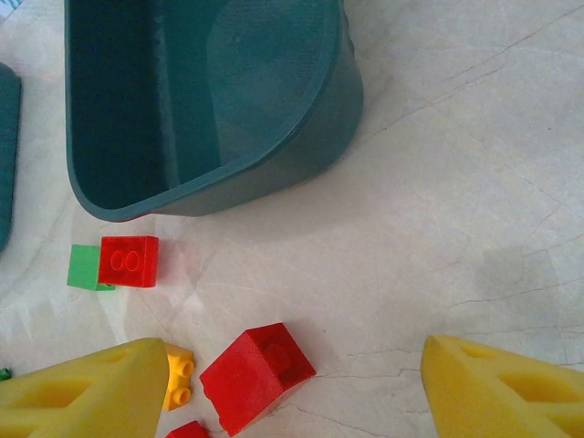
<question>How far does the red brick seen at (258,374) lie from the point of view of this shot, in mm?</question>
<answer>157 mm</answer>
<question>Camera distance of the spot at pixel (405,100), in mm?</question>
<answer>172 mm</answer>
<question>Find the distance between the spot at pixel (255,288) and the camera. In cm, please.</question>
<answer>20.2 cm</answer>
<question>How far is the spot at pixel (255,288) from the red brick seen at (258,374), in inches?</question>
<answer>2.1 in</answer>
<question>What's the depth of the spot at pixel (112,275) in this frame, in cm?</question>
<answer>23.5 cm</answer>
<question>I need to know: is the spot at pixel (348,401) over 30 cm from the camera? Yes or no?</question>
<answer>No</answer>
